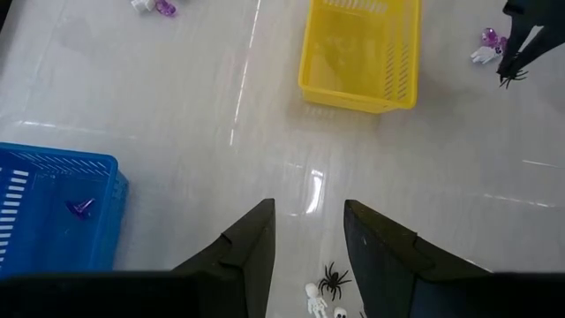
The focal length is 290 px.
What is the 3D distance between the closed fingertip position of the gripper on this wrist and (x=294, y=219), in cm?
18.7

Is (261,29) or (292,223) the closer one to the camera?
(292,223)

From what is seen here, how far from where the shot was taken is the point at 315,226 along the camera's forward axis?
0.293 m

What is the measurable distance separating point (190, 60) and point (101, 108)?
4.10 inches

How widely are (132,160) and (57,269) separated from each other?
4.67 inches

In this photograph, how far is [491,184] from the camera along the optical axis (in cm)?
32.1

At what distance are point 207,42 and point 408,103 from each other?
223 mm

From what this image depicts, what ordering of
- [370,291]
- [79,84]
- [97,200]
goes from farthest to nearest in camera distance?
[79,84] > [97,200] > [370,291]

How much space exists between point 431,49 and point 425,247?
13.79 inches

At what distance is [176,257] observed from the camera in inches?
10.82

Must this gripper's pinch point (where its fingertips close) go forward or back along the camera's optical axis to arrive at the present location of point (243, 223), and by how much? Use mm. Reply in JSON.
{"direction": "back", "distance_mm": 27}

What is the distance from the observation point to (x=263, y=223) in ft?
0.270

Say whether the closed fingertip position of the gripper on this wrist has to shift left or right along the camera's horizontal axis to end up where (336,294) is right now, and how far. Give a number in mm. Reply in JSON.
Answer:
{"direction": "right", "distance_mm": 41}

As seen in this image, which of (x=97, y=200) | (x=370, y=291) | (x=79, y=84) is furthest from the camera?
(x=79, y=84)

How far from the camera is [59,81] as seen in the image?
0.969ft

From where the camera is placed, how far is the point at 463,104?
336 millimetres

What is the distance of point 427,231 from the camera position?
11.94 inches

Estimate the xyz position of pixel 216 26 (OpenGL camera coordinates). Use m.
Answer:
(-0.078, 0.154, -0.324)

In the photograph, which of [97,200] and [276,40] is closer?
[97,200]

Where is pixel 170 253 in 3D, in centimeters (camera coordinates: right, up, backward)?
(-11.0, -8.8, -27.5)

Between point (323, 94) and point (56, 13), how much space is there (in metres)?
0.303

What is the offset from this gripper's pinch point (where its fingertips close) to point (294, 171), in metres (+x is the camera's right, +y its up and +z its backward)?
(0.000, 0.009, -0.192)

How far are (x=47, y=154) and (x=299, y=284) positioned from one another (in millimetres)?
250

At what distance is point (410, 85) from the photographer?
0.900ft

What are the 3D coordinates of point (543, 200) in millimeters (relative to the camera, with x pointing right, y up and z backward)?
(296, -43, -324)

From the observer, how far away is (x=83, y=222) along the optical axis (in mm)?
271
